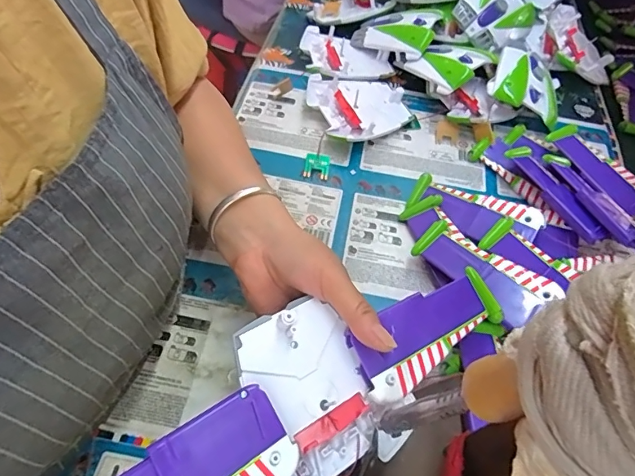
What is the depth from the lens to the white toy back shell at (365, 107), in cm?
51.2
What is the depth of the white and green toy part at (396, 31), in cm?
56.6
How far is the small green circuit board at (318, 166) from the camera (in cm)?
47.0
